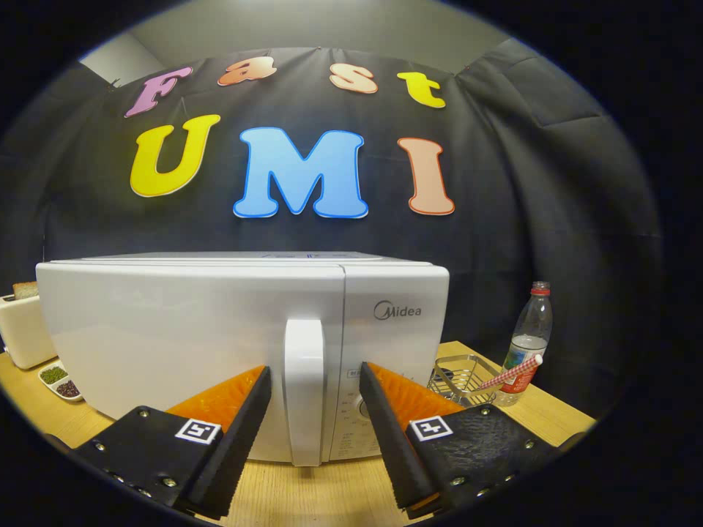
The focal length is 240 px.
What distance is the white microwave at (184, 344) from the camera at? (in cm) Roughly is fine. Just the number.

11

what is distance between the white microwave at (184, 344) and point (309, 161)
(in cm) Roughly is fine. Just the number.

57

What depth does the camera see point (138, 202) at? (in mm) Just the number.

443

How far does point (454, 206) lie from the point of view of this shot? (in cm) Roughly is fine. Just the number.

64

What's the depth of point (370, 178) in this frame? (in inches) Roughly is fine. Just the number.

23

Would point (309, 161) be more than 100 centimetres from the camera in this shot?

No.

